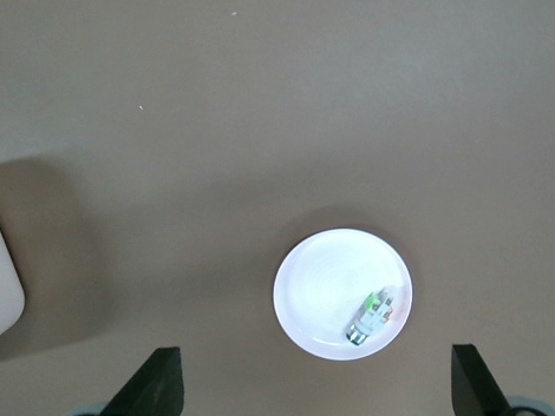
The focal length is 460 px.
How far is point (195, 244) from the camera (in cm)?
60.9
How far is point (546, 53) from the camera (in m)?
0.583
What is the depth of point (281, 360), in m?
0.638
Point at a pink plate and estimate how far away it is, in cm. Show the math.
Position in the image: (315, 294)
Endpoints: (273, 294), (412, 294)
Size in pixels = 412 − 273 = 139 px
True size ≈ 18.6 cm
Distance = focal length × true size ÷ size in pixels = 460 × 18.6 ÷ 139 = 61.6 cm
